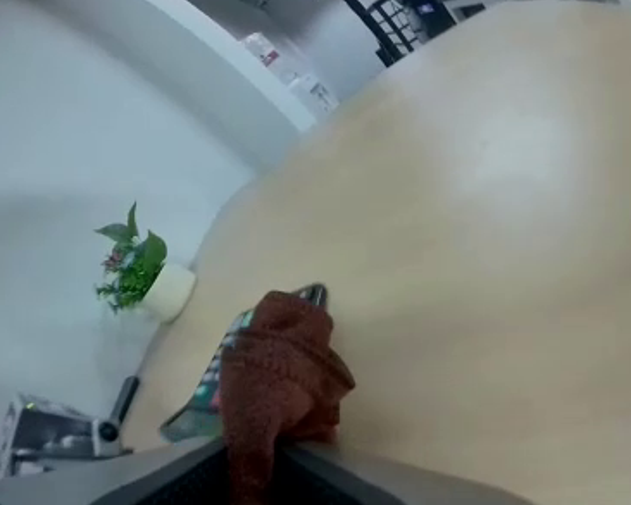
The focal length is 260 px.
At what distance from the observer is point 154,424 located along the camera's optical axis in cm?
24.2

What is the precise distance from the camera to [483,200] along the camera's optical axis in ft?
0.565

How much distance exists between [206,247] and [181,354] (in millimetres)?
376

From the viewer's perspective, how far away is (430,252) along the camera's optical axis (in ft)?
0.573

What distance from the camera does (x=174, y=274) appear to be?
1.533 feet

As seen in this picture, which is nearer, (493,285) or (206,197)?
(493,285)

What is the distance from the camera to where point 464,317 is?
128mm

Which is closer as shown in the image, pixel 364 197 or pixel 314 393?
pixel 314 393

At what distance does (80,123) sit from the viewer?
1.879 feet

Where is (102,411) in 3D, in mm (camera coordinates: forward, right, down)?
(327, -396, 294)

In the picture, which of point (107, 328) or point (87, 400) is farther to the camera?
point (107, 328)

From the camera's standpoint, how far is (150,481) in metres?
0.044

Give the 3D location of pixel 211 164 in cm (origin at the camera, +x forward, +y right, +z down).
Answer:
(98.3, -40.2, -36.5)

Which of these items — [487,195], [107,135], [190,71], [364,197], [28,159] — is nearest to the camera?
[487,195]

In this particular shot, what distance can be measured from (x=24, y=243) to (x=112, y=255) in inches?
8.97

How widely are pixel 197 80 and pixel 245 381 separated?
1.392 metres

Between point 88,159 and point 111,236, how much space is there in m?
0.370

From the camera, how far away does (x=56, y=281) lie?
36.6cm

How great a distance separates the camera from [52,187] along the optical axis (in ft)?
1.428

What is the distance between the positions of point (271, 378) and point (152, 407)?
32.5 cm

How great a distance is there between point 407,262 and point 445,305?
4.7 cm

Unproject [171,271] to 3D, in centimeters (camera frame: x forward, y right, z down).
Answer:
(46.6, -28.5, 3.1)

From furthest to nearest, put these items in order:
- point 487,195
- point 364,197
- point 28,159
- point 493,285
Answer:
1. point 28,159
2. point 364,197
3. point 487,195
4. point 493,285
